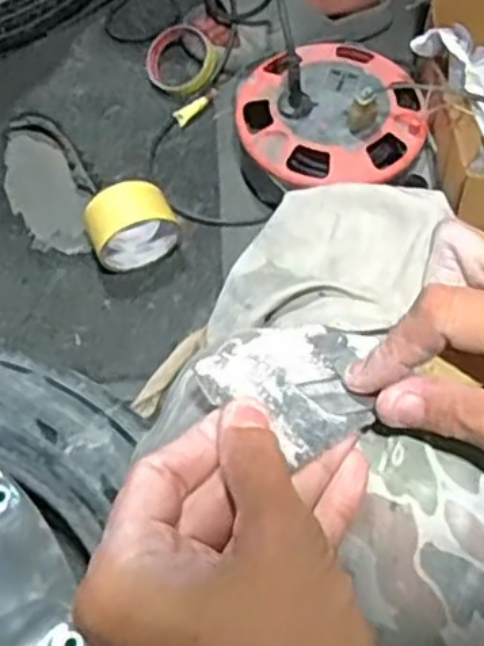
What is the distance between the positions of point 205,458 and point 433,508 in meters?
0.090

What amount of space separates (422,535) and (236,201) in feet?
2.099

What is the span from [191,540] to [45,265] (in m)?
0.628

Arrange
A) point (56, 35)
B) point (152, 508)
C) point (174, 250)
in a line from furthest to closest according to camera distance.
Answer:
point (56, 35) > point (174, 250) > point (152, 508)

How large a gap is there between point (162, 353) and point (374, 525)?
53.8 centimetres

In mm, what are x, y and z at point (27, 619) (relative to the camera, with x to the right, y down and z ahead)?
(-117, 162, 501)

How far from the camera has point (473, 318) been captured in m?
0.280

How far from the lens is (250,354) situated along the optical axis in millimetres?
322

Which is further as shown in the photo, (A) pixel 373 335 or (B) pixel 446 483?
(A) pixel 373 335

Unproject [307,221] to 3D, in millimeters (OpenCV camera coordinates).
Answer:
(63, -97, 783)

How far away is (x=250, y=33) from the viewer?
38.17 inches

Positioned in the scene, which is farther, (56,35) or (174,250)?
(56,35)

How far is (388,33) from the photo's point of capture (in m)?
1.038

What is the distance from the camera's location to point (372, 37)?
100.3 centimetres

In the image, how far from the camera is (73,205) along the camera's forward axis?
0.911m

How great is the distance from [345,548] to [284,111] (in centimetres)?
61.3

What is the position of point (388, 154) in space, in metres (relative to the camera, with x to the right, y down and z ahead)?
(0.156, -0.179, 0.850)

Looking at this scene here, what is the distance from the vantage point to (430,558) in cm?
31.5

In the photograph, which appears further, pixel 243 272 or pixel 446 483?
pixel 243 272

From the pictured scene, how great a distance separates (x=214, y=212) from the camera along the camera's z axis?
0.910 metres

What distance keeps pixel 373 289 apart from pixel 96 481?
283 mm

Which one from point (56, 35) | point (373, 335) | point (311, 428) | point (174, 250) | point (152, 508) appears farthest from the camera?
point (56, 35)

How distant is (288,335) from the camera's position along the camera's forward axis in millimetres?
333
